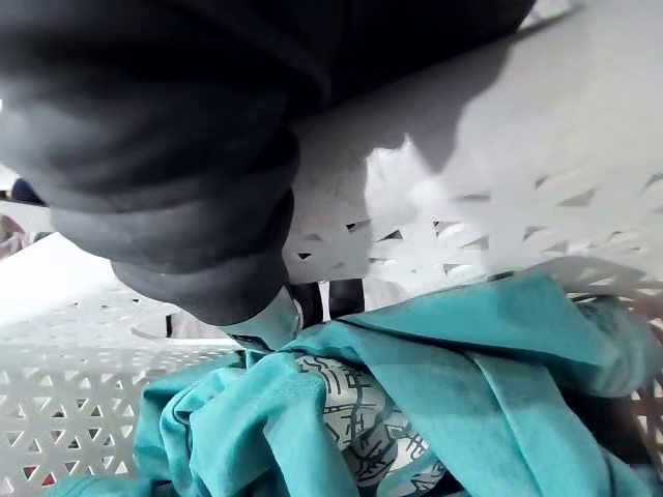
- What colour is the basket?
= The basket is white.
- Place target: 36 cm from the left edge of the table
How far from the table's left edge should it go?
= 36 cm
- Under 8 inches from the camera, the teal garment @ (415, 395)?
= yep
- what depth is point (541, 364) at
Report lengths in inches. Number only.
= 4.2
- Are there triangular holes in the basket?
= Yes, there are.
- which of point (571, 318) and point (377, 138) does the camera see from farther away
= point (571, 318)
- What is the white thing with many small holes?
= A plastic basket.
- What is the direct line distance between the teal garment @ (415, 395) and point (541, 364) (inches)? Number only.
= 1.8
